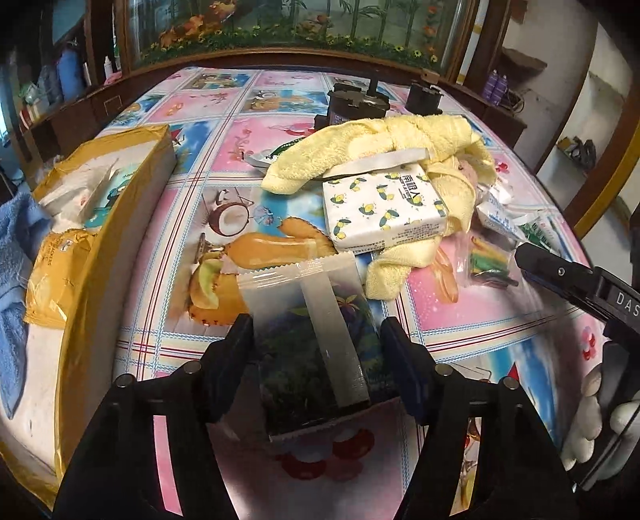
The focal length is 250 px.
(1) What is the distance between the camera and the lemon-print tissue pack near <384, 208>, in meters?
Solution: Roughly 0.140 m.
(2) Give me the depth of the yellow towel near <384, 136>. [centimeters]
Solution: About 19.3 cm.
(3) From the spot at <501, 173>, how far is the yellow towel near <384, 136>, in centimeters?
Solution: Somewhere around 23.7 cm.
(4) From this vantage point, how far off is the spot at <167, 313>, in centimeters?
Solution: Roughly 12.1 cm from the viewpoint.
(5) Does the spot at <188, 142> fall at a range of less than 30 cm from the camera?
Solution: Yes.
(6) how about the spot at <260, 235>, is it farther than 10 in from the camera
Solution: No.
